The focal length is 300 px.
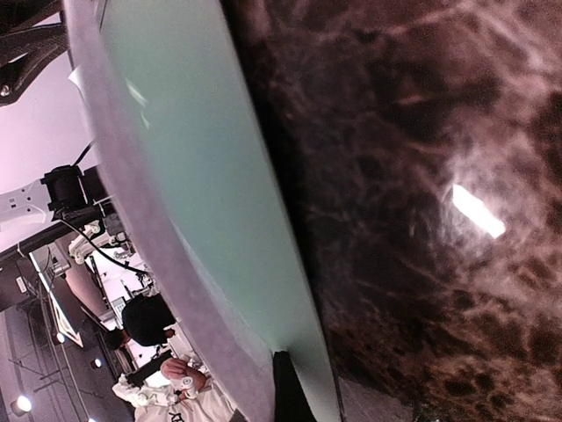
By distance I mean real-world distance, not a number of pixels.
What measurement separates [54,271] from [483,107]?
112.4 cm

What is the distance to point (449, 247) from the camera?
28 millimetres

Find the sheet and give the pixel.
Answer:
(149,220)

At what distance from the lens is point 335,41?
0.094 ft

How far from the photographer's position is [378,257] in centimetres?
3.8

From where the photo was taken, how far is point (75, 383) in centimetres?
288.2

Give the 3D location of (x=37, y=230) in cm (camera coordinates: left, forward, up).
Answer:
(64.9, 65.2, -5.3)

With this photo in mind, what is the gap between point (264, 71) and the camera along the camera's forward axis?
0.041m

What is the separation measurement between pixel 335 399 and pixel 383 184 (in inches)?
2.75

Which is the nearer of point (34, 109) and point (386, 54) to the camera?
point (386, 54)

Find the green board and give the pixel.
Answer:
(219, 176)

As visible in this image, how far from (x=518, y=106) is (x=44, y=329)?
14.949 feet

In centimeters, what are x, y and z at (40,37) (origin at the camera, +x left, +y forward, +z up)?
(10.8, 9.4, 8.1)

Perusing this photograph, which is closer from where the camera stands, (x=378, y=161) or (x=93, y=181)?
(x=378, y=161)

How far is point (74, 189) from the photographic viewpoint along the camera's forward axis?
44.2 cm

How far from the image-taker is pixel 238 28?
0.041 meters

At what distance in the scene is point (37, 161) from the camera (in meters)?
0.548

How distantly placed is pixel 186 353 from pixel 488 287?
1.137 m

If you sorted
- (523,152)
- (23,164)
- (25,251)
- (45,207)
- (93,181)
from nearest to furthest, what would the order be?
(523,152) < (45,207) < (93,181) < (23,164) < (25,251)
